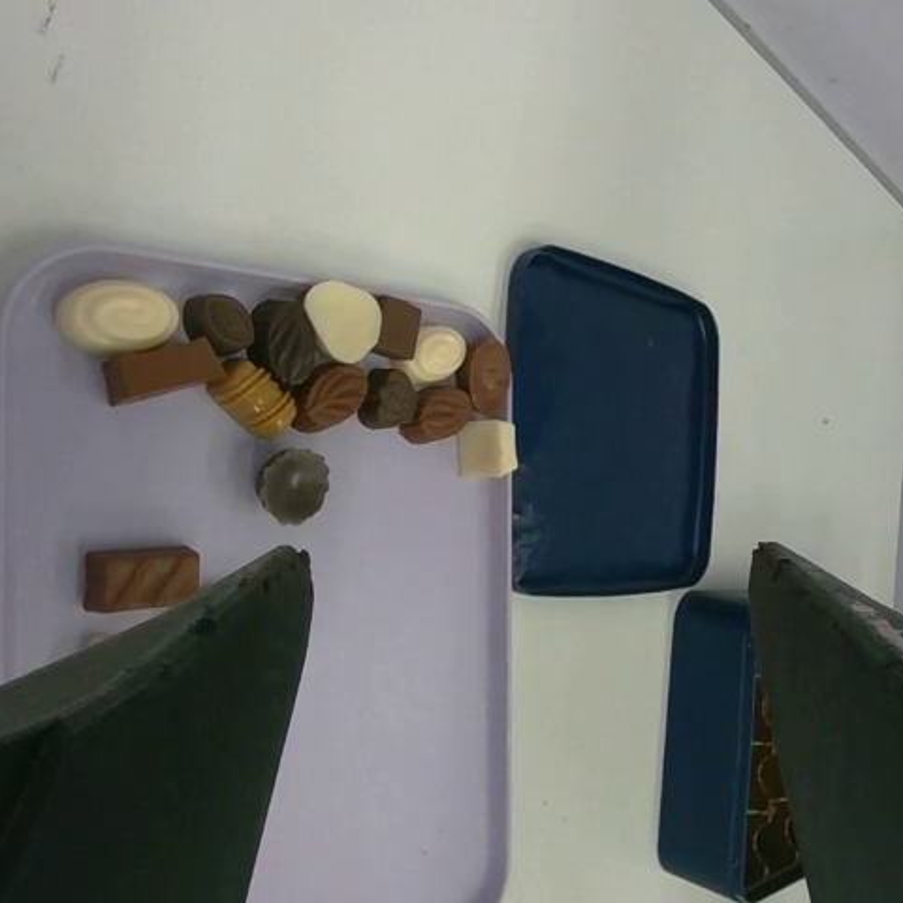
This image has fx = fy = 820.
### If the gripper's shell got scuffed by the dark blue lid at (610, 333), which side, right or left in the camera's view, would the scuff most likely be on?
right

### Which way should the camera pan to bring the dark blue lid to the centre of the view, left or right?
right

